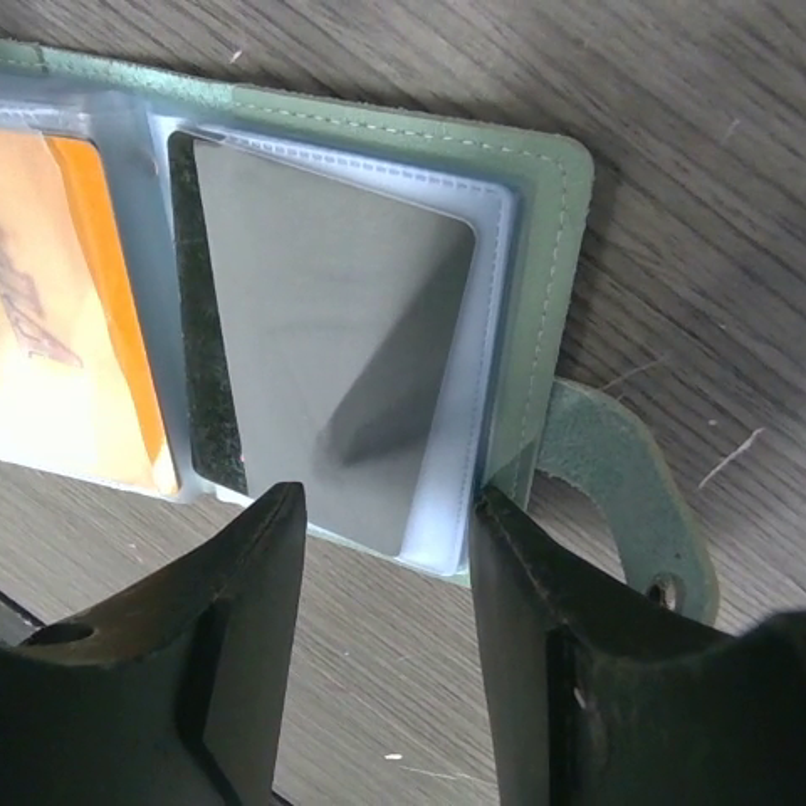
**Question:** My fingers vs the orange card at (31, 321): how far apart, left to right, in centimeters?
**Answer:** left by 7.2cm

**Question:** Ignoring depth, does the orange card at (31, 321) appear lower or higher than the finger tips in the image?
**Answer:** higher

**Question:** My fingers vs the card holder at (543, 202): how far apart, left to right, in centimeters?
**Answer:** right by 2.4cm

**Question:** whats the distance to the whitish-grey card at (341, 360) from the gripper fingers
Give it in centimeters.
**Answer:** around 3.3cm

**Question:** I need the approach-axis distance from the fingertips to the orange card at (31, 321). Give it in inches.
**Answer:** around 1.1in

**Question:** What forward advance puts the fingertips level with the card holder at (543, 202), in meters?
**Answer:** around 0.008m

